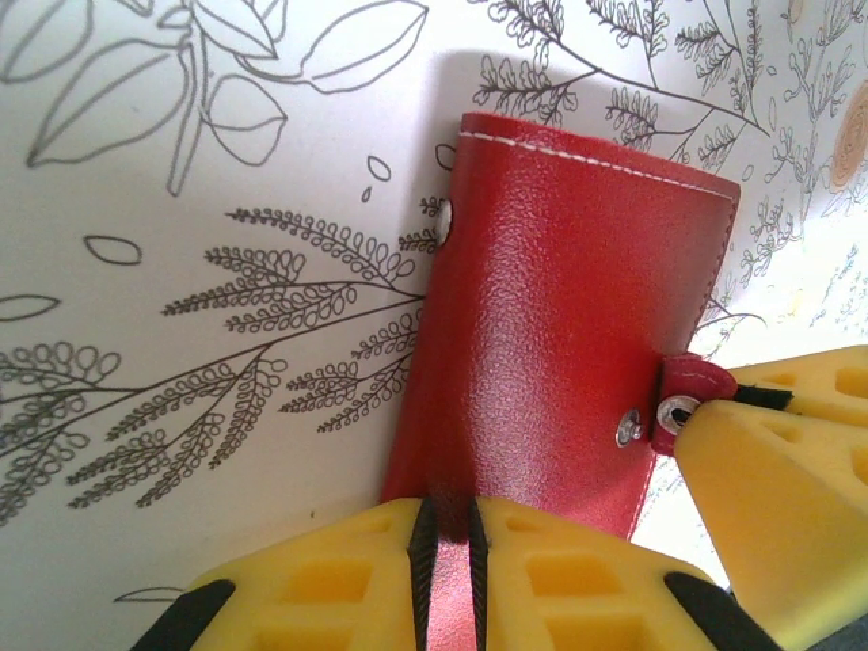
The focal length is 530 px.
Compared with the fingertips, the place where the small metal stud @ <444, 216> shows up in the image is higher.
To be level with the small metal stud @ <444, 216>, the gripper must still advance 0.01 metres.
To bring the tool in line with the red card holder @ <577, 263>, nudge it right.
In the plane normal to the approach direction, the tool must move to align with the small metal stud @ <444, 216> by 0.00 metres left and 0.05 metres up.
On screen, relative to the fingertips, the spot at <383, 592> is lower.
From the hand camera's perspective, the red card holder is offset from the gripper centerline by 0.04 metres up.
